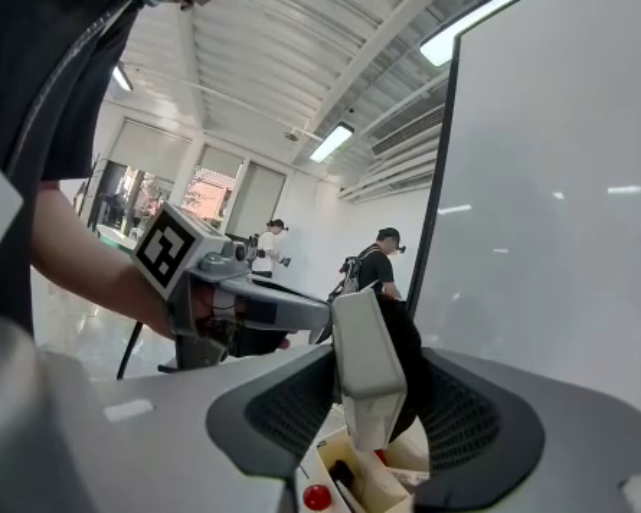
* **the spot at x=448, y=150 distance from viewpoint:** 0.3 meters
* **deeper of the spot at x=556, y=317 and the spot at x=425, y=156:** the spot at x=425, y=156
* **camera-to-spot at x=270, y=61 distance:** 1.8 meters
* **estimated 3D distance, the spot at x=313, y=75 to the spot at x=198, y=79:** 1.7 meters
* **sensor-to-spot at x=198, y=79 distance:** 2.3 meters
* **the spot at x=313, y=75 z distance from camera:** 1.8 meters
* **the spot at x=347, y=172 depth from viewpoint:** 3.8 meters
